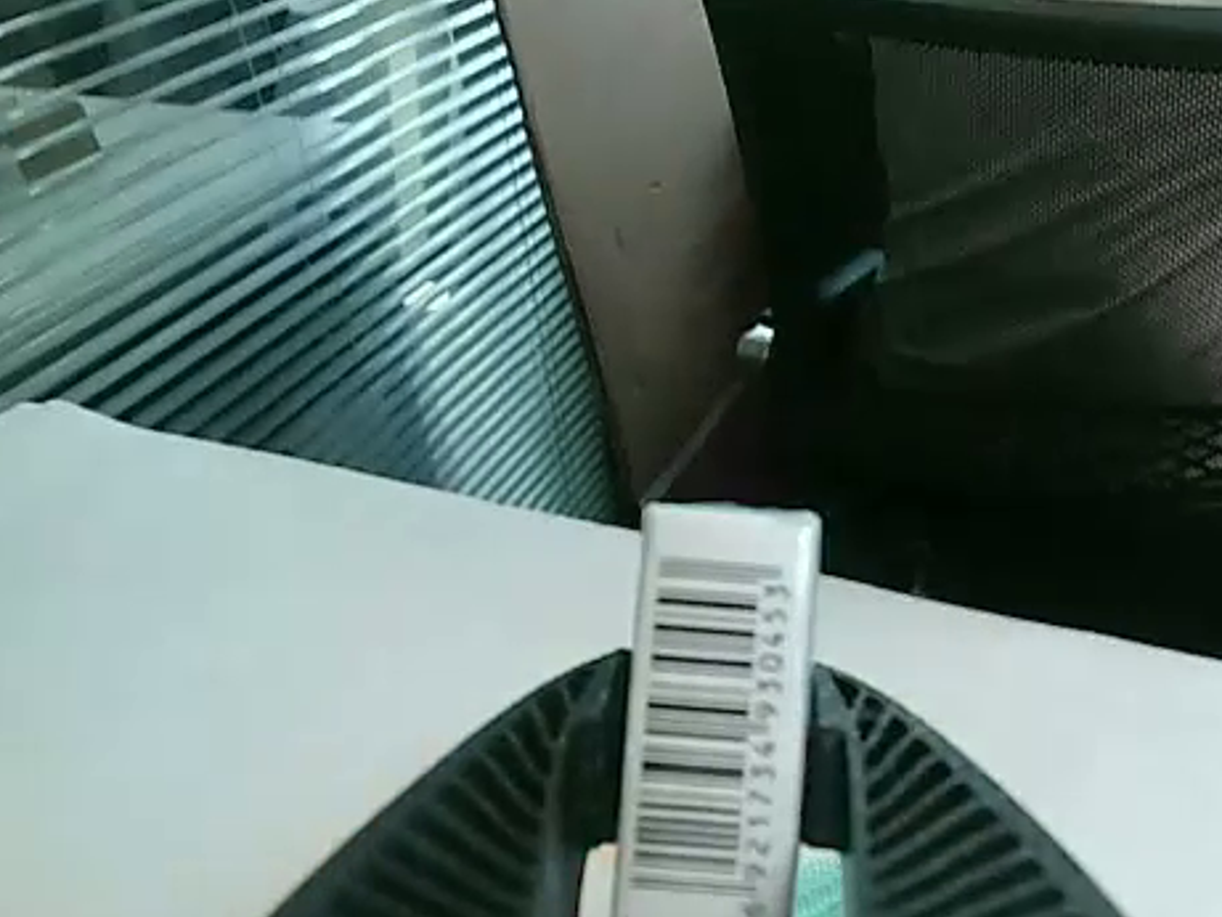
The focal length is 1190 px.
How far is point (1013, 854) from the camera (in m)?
0.099
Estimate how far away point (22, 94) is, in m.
0.849
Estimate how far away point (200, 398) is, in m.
1.025
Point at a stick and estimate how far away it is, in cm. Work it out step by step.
Pixel: (706, 761)
Edge pixels: (619, 826), (799, 841)
Size in the image = √((799 - 619)² + (841 - 826)²) = 181 px
Physical size ≈ 1.8 cm
Depth = focal length × physical size / size in the image = 1190 × 1.8 / 181 = 11.8 cm
